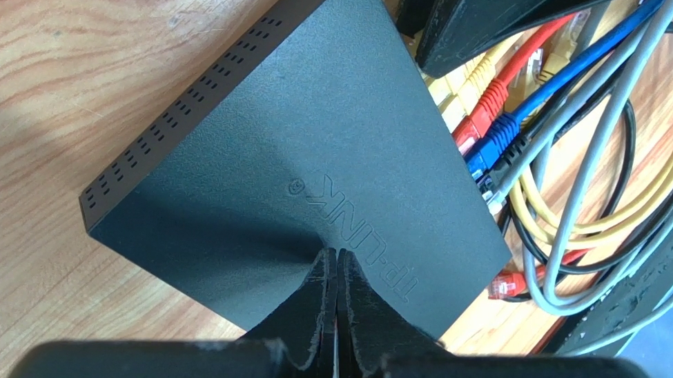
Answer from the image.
the blue plug at [495, 146] distance from lens: 7.7 inches.
measured depth of the red plug at [482, 116]: 7.5 inches.
pixel [195, 337] observed depth: 6.6 inches.
camera range to pixel [13, 141]: 4.5 inches.
pixel [447, 259] distance to camera: 7.4 inches.
pixel [13, 141] → the red plug at [482, 116] length: 6.5 inches.
the blue plug at [495, 146] distance from pixel [447, 259]: 2.1 inches.
farther from viewpoint pixel [4, 181] vs pixel [154, 299]: Pixel [154, 299].
